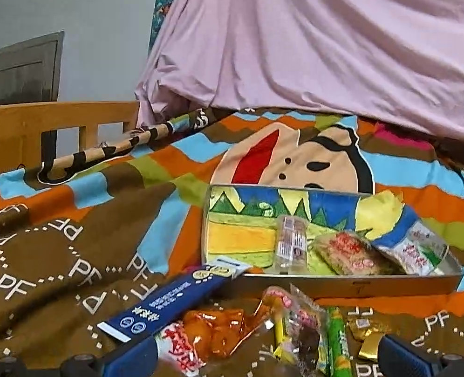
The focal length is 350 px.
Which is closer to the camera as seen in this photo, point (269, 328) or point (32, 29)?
point (269, 328)

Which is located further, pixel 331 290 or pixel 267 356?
pixel 331 290

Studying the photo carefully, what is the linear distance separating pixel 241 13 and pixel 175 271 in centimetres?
89.5

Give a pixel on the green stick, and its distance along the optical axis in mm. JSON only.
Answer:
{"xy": [339, 362], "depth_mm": 245}

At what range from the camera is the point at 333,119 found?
0.779 m

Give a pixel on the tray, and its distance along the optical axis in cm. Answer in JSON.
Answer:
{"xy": [359, 287], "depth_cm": 36.7}

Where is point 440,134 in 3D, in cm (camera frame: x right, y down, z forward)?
(48.9, -14.9, 71.5)

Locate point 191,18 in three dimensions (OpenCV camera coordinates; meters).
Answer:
(-0.130, -0.526, 0.965)

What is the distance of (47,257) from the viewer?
27.5 cm

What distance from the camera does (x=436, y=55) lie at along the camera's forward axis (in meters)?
0.694

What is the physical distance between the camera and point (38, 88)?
1.412m

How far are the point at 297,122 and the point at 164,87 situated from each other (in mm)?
366

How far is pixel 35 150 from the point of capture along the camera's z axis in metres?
0.560

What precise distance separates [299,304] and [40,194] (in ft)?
0.991

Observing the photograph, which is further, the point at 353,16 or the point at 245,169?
the point at 353,16

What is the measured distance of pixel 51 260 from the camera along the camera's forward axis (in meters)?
0.274

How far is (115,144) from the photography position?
0.635 metres

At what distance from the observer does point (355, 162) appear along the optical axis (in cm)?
67.1

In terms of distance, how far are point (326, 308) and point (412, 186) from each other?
0.396 metres
